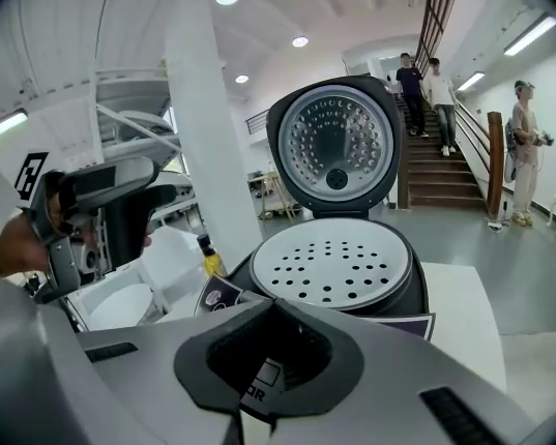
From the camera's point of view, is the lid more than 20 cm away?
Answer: Yes
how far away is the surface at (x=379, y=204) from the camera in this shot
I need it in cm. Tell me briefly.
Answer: Around 216.6 cm.
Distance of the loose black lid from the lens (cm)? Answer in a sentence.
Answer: No loose black lid in view, so I can't say.
